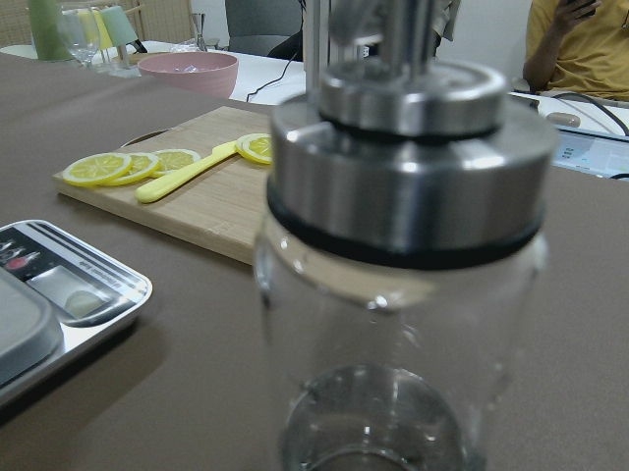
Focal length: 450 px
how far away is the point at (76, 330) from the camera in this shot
around 23.3 cm

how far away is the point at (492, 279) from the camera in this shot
around 16.1 cm

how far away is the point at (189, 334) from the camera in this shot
around 26.1 cm

